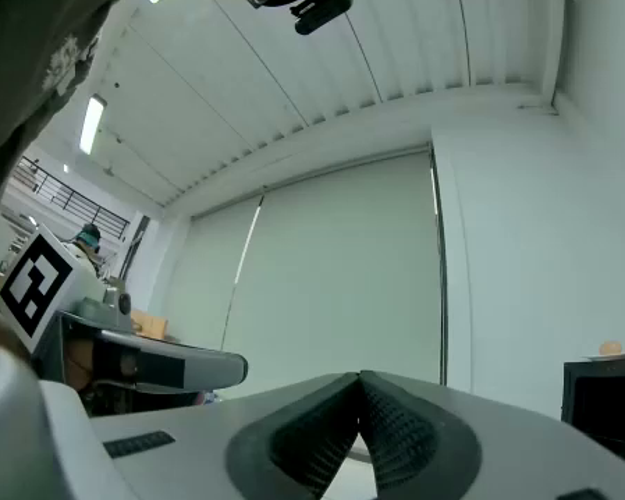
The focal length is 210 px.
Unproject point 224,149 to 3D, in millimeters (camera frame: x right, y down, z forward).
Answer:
(-1052, -1163, 2402)

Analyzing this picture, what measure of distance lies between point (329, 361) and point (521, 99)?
89.64 inches

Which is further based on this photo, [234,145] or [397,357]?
[234,145]

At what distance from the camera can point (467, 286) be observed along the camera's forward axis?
739mm

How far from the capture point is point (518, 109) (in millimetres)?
947

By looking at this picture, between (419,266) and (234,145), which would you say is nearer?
(419,266)

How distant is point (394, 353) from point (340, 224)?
96.7 cm

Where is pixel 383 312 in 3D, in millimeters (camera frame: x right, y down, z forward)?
(388, 351, 1094)

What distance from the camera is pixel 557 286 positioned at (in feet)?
1.640

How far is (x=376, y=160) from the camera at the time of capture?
1.691m

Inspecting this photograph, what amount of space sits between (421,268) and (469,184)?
0.559m

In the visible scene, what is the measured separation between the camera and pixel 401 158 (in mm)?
1558

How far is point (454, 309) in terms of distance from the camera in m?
0.728

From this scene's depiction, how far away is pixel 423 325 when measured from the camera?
0.940m

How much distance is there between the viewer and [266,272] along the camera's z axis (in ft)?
5.788

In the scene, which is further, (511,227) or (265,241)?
(265,241)

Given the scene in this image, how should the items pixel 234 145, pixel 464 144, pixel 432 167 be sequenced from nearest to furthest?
pixel 464 144
pixel 432 167
pixel 234 145

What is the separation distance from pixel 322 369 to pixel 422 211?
1.184m

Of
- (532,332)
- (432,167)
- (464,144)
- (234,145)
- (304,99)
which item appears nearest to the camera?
(532,332)

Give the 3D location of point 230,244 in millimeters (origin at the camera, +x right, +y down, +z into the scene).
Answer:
(-874, -66, 2277)

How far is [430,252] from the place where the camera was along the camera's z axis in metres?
1.092

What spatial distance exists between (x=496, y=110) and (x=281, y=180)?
6.749 feet

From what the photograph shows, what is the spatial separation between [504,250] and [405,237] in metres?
0.595
